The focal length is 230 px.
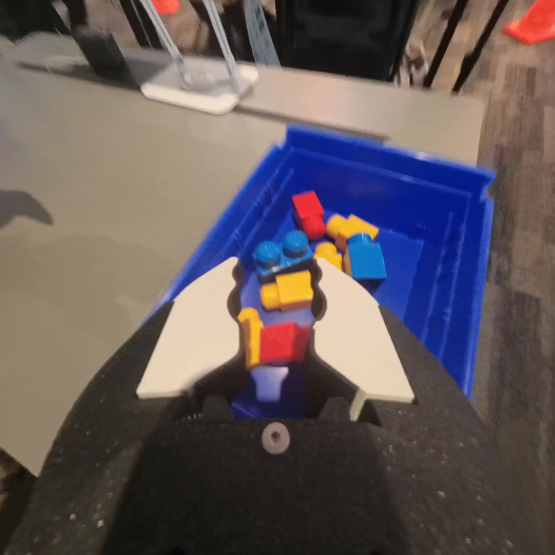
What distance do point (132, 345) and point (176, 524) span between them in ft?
0.164

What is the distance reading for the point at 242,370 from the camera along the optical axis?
0.243 feet

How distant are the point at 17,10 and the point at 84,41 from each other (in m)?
2.074

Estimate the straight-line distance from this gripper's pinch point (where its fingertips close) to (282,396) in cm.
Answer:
16.0

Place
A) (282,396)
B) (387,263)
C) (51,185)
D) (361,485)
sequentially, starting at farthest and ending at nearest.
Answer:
(51,185), (387,263), (282,396), (361,485)

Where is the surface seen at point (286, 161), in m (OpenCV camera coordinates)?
(0.011, -0.139, 0.279)

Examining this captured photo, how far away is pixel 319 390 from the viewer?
76 millimetres

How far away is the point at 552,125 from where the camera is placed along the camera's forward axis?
1.457 m

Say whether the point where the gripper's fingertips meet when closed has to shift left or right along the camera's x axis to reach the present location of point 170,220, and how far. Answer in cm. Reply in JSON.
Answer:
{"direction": "left", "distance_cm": 16.1}

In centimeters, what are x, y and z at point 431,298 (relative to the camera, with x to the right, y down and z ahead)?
(14.6, 2.0, 22.1)

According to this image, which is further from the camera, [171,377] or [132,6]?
[132,6]

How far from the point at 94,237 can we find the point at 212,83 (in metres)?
0.410

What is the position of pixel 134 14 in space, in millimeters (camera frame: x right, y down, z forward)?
(-1219, -2246, 1989)

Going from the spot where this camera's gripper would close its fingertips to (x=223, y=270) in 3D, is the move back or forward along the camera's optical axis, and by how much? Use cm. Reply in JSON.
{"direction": "back", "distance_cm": 3.1}

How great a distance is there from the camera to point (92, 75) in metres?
0.569

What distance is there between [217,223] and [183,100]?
0.445 m

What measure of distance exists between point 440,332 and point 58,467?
223 mm

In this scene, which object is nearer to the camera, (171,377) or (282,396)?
(171,377)

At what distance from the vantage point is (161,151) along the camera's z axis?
425mm

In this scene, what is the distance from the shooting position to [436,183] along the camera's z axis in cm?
24.4

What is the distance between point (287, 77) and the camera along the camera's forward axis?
0.508m

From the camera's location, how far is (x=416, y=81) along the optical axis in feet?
5.052

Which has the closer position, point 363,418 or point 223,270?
point 363,418

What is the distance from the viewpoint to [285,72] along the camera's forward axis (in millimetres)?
515

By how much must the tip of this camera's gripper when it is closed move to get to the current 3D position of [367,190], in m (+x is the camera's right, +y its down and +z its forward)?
(0.110, -0.097, 0.141)

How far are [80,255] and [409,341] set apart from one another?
1.370 ft

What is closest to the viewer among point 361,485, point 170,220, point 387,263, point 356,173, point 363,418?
point 361,485
